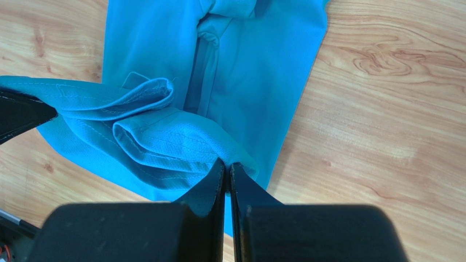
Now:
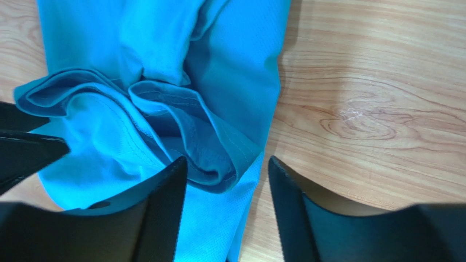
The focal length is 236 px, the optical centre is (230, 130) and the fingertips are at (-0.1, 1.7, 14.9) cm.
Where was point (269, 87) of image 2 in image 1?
[318, 25]
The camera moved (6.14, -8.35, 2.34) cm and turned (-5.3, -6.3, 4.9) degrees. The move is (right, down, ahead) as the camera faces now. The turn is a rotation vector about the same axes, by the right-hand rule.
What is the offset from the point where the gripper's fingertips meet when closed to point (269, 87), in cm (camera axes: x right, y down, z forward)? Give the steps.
Match in image 1: (318, 25)
Lens distortion: small
With the camera's turn undone = (318, 25) rotated by (5.3, 6.3, -4.9) degrees = (343, -18)
Parallax in y = -18 − 87 = -105 px
Pixels from centre = -18 − 130 = -148 px
Depth = (focal length × move down − pixels from centre × move ahead) / parallax = (236 × (-8.35) − (-148) × 2.34) / (-105) = (-1970.6 − (-346.32)) / (-105) = -1624.28 / (-105) = 15.5 cm
Right of the camera = (x − centre x) × depth / focal length = (269 − 230) × 15.5 / 236 = 2.6 cm
Down from the camera = (y − centre y) × depth / focal length = (87 − 130) × 15.5 / 236 = -2.8 cm
From the fingertips = (right, down, depth) − fingertips = (2.6, -2.8, 15.5) − (-0.1, 1.7, 14.9) = (2.7, -4.5, 0.6) cm
Would the fingertips close on that exact spot? no
